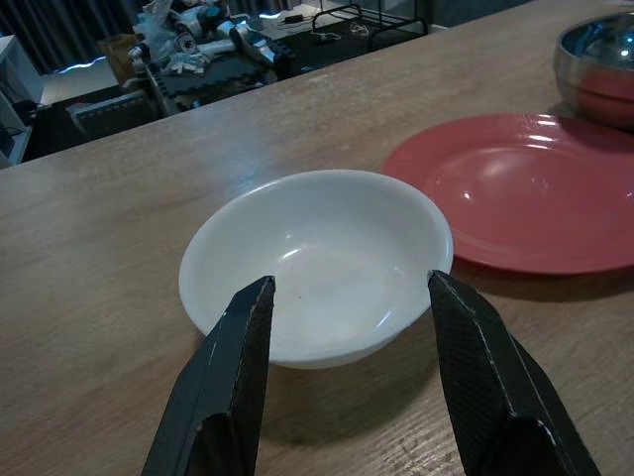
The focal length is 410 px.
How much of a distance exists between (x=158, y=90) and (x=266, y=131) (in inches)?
42.11

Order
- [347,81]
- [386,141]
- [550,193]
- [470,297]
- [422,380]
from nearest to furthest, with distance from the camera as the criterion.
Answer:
1. [470,297]
2. [422,380]
3. [550,193]
4. [386,141]
5. [347,81]

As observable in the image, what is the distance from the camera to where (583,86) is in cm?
33.8

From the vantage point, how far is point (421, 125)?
0.420 m

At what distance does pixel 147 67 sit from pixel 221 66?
292 mm

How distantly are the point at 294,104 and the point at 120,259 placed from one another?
29.5 centimetres

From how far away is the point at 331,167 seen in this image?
15.01 inches

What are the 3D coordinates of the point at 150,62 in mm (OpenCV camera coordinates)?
(-614, -627, 1452)

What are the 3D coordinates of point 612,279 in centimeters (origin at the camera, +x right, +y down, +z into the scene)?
(16.9, 2.4, 23.6)

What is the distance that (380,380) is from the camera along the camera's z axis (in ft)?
0.688

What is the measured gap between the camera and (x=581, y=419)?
0.181 metres

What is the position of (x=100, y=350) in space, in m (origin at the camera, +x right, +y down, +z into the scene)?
(-0.137, 0.070, 0.252)

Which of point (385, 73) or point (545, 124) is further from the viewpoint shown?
point (385, 73)

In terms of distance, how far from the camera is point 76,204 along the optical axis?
398 millimetres

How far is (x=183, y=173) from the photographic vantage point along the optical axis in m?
0.416

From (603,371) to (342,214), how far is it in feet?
0.531

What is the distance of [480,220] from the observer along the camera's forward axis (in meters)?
0.285

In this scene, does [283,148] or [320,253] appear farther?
[283,148]

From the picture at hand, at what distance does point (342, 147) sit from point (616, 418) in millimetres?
307

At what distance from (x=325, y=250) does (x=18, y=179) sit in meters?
0.410

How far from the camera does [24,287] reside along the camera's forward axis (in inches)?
12.27

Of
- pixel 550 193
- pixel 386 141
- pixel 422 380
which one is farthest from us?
pixel 386 141
